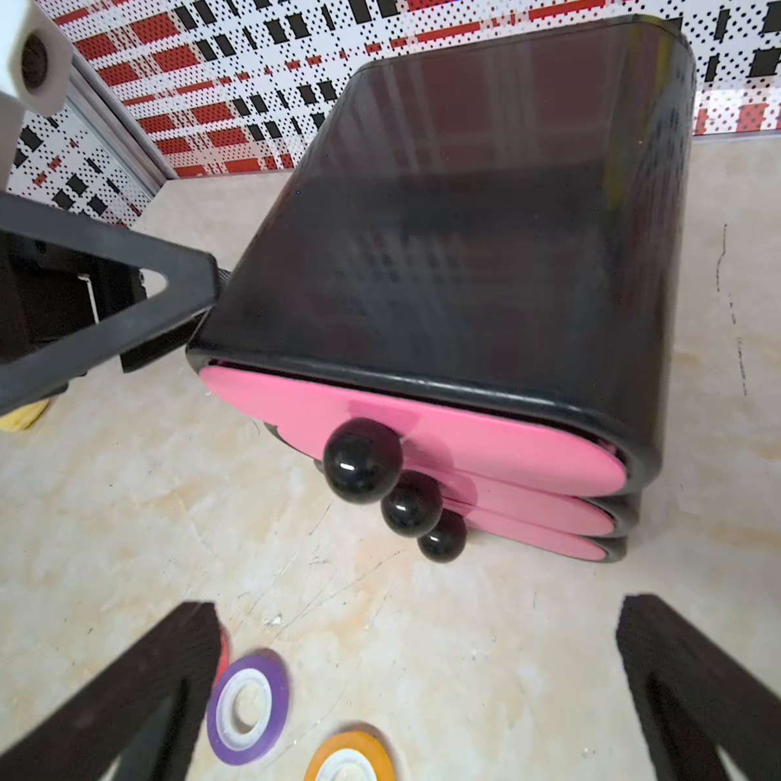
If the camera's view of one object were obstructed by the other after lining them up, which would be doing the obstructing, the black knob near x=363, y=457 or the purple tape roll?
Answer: the black knob
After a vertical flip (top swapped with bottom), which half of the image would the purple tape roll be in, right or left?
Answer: left
